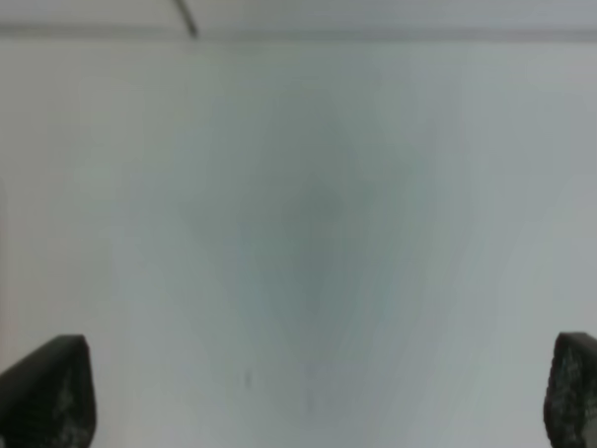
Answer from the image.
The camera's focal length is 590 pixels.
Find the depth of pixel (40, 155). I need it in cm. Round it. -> It's 40 cm away.
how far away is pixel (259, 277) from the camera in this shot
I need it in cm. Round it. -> It's about 38 cm away.
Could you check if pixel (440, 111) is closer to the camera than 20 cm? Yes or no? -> no
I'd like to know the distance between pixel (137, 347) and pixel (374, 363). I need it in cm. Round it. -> It's about 15 cm.
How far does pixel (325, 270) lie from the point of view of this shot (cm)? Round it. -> Close to 38 cm.
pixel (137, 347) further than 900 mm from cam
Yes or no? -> no
